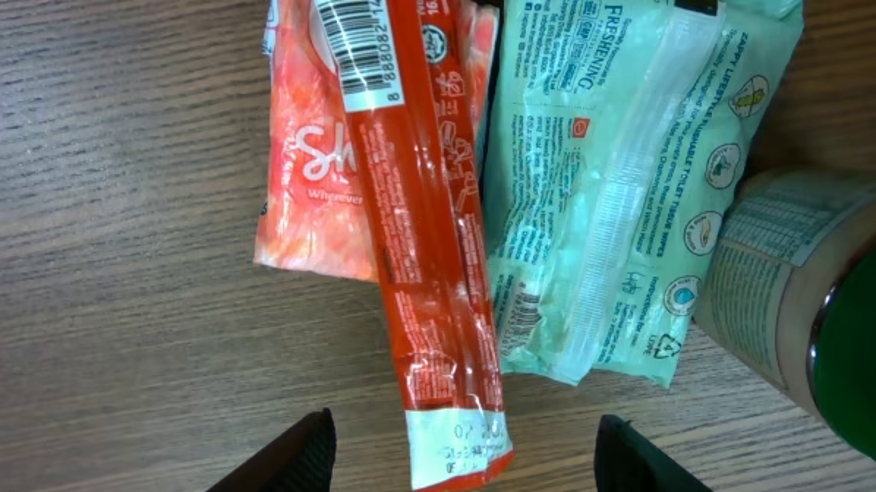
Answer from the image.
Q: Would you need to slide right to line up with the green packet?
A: Yes.
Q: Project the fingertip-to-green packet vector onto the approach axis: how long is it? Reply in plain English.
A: The gripper's remaining advance to be level with the green packet is 2.2 in.
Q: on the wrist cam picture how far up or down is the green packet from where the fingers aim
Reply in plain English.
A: For the arm to point straight at the green packet, its up/down shift in the gripper's own frame is 2.5 in up.
